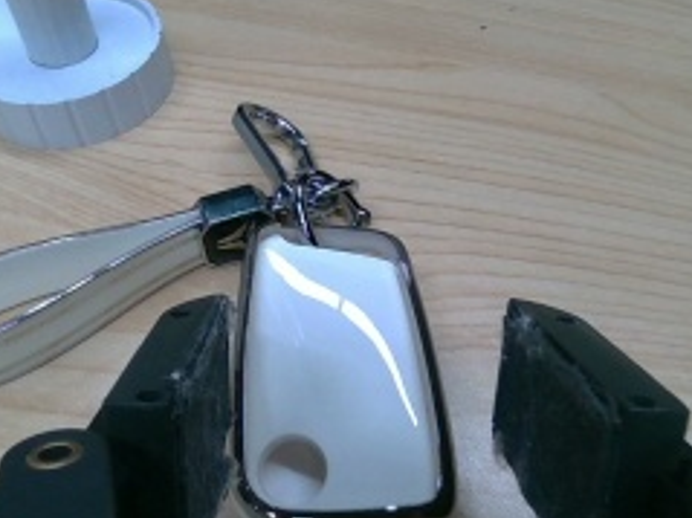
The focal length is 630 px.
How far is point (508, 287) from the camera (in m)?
0.150
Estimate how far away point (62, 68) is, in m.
0.175
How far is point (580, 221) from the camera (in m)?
0.160
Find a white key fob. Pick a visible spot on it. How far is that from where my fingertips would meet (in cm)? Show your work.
Where the fingertips would meet: pixel (364, 363), depth ≈ 11.2 cm
White key fob: pixel (343, 441), depth ≈ 11.5 cm
Forward = object depth - fingertip depth = 11.5 - 11.2 = 0.3 cm
Right of the fingertips ≈ -0.4 cm
Down from the fingertips ≈ 1.4 cm
Distance = sqrt(forward^2 + right^2 + down^2) = sqrt(0.3^2 + (-0.4)^2 + 1.4^2) = 1.5 cm
